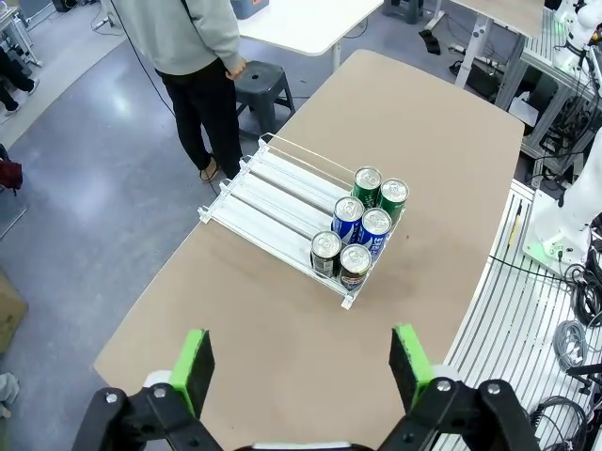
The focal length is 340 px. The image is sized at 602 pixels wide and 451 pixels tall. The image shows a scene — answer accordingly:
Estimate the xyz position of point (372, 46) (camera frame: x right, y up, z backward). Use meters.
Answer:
(0.551, 1.440, -2.377)

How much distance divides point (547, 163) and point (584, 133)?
1.056 ft

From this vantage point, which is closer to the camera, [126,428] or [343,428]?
[126,428]

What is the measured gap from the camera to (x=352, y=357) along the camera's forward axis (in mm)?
602

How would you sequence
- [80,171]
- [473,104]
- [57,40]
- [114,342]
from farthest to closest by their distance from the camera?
[57,40] → [80,171] → [473,104] → [114,342]

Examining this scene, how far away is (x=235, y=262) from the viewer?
2.274ft

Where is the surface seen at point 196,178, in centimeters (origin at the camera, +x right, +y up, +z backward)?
(-61.4, 28.7, -188.3)

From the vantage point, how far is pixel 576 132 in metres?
1.574

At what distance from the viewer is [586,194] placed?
607 mm

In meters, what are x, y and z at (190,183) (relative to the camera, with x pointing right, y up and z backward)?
(-0.645, 0.259, -1.873)

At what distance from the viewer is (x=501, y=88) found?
1714 mm

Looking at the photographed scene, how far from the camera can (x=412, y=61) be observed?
7.513 ft

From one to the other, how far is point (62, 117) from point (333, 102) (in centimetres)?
257.7

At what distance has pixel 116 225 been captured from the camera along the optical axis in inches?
69.86

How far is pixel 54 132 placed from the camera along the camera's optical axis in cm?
218.0

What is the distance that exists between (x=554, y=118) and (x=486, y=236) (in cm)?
139.9

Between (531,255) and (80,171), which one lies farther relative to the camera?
(80,171)

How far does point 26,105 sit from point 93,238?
6.678ft

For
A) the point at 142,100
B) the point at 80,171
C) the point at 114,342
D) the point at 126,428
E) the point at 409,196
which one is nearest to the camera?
the point at 126,428

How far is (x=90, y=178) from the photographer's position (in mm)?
1939

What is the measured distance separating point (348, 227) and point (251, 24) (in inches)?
37.89

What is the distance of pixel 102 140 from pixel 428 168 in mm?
2227

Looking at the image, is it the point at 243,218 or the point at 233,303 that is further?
the point at 243,218
